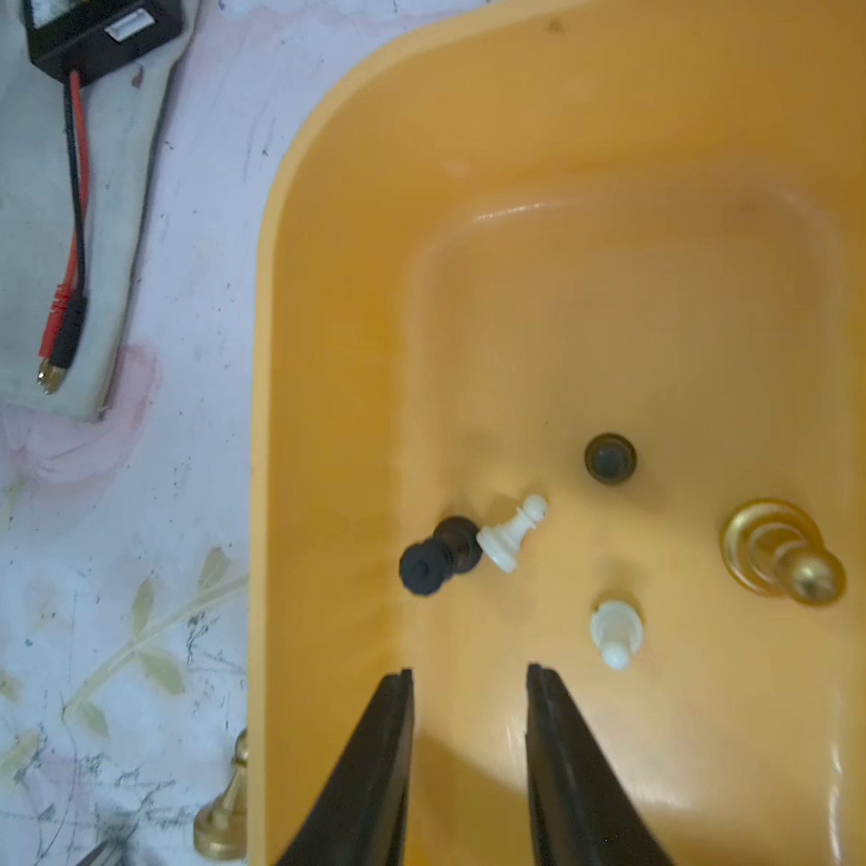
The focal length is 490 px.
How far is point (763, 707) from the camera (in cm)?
14.1
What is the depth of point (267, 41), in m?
0.207
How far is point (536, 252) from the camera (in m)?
0.162
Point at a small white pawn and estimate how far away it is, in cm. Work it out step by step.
Location: (501, 539)
Edge pixels: (489, 558), (546, 501)
Apparent size = √((546 - 489)² + (558 - 501)²) = 81 px
Physical size ≈ 2.5 cm
Depth = focal length · physical size / apparent size = 490 · 2.5 / 81 = 15.1 cm
